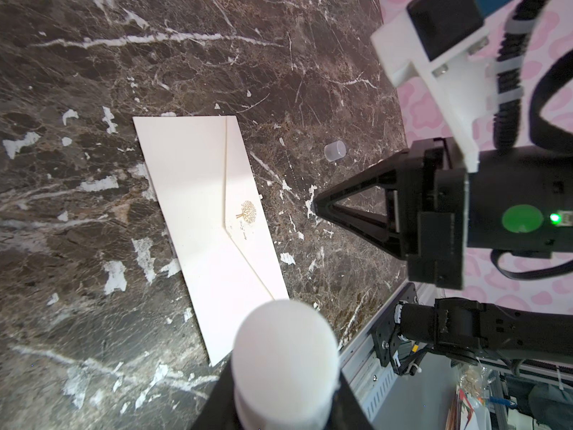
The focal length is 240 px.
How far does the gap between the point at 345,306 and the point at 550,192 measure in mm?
298

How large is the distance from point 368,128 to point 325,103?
145 mm

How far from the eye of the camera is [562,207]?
12.1 centimetres

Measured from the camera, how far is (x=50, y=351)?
15.3cm

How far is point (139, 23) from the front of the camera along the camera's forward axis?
0.701 ft

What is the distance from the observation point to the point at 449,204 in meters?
0.12

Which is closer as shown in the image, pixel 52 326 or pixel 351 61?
pixel 52 326

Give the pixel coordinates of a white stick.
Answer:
[286, 357]

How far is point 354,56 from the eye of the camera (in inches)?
19.49

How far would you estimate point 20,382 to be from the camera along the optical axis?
143 mm

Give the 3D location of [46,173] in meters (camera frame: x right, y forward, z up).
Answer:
(-0.166, 0.161, 0.027)

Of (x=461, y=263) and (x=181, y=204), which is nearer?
(x=461, y=263)

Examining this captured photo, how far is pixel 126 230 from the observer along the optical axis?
0.19 meters

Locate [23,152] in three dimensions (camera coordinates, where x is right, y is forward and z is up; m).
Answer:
(-0.175, 0.154, 0.039)

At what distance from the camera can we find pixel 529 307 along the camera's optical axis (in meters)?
0.60

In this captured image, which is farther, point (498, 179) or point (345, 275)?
point (345, 275)

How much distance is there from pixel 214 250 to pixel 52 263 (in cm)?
11.7

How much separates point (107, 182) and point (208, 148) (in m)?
0.09
